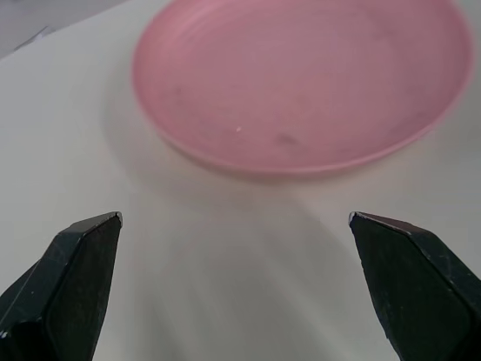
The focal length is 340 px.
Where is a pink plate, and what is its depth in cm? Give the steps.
Pixel: (304, 77)
Edges: (134, 87), (464, 87)
Size in the image = 464 - 134 = 330 px
Actual size ≈ 18.7 cm
Depth = focal length * actual size / size in the image = 340 * 18.7 / 330 = 19.3 cm
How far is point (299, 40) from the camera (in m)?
0.23
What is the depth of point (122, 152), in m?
0.21
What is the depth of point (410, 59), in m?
0.20
